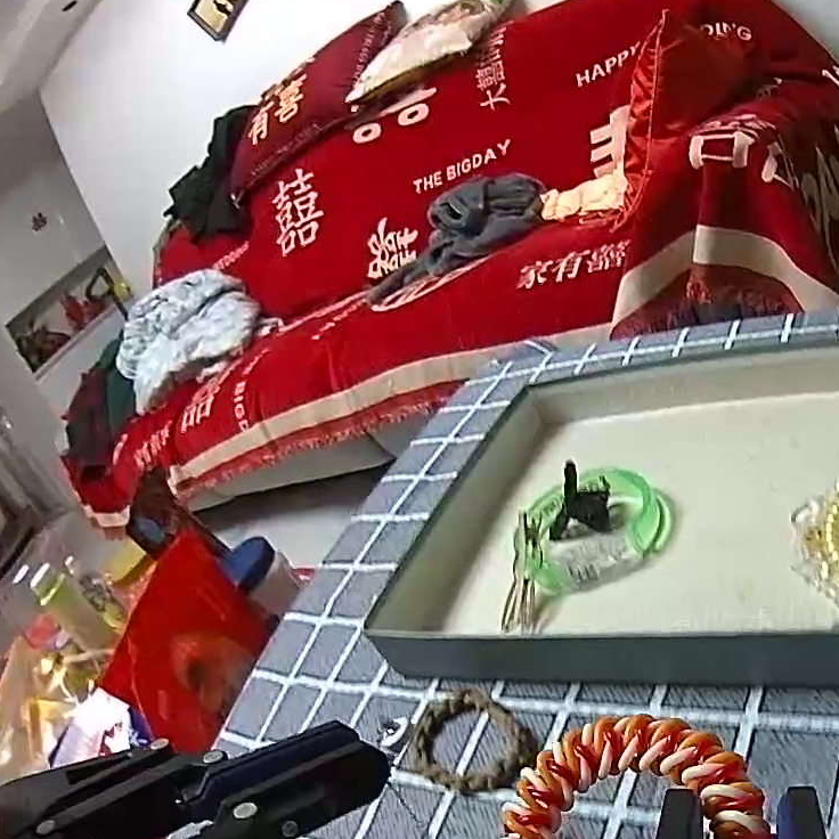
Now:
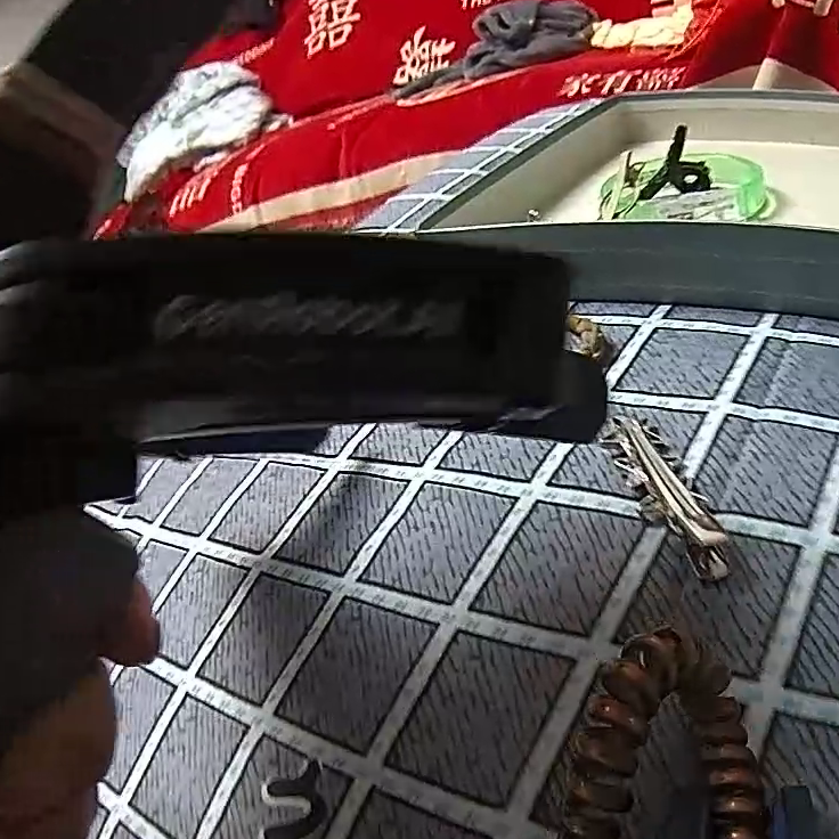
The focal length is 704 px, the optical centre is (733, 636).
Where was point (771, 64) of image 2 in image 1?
[704, 231]
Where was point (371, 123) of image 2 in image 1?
[350, 333]
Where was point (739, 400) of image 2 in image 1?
[632, 804]
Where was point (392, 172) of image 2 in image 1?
[381, 382]
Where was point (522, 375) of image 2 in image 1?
moved
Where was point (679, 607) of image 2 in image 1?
out of view
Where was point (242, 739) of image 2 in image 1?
out of view
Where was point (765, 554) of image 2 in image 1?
out of view
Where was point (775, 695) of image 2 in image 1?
out of view
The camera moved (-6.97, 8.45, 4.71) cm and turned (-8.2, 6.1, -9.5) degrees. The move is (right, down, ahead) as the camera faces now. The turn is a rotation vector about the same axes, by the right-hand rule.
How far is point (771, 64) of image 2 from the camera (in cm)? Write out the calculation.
In image 1: (704, 231)
Lens distortion: too large to triangulate
Depth by eye: about 68.6 cm
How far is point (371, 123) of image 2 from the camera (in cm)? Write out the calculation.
In image 1: (350, 333)
Lens distortion: too large to triangulate
Depth by eye: about 95.2 cm
